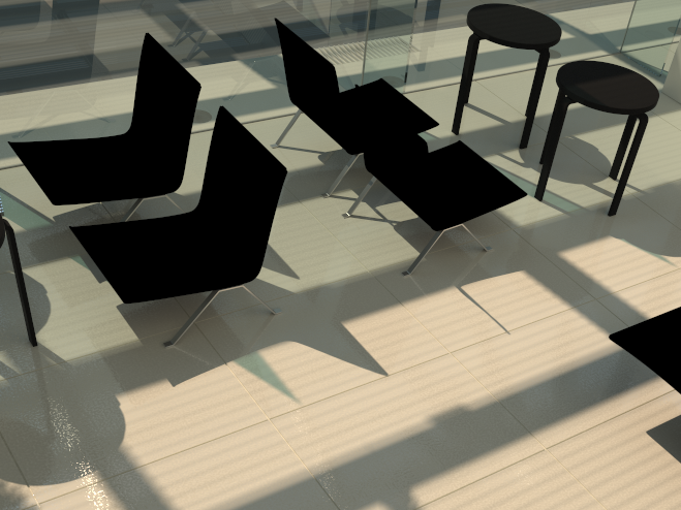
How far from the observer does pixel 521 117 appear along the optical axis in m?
7.38

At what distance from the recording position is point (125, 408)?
4.40 m

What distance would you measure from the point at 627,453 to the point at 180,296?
8.44 feet

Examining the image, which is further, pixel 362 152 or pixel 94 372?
pixel 362 152

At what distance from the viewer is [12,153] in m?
6.00

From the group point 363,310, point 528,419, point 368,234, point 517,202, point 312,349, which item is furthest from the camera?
point 517,202

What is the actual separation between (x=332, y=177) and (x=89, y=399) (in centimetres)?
255

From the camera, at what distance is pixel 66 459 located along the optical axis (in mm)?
4098

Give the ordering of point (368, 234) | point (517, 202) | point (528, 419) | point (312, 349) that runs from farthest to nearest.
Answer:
point (517, 202)
point (368, 234)
point (312, 349)
point (528, 419)

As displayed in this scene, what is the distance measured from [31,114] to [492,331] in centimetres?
312

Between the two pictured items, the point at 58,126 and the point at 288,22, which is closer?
the point at 58,126

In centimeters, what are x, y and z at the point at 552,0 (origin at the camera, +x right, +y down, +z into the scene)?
(174, -203, 782)

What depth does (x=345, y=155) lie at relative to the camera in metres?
6.61

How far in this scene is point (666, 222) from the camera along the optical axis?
6.31 meters

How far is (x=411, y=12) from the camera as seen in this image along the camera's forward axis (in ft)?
21.3

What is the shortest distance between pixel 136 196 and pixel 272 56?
69.8 inches

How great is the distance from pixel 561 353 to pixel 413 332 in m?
0.85

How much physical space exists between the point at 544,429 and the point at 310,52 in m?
2.75

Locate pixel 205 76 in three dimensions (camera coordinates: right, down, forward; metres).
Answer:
(-0.89, -1.15, 6.46)

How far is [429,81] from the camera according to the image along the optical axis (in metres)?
7.56

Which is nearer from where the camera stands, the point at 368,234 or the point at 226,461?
the point at 226,461

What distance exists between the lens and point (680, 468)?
4373 mm

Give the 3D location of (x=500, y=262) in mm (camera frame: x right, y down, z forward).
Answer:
(1005, 46, 5717)
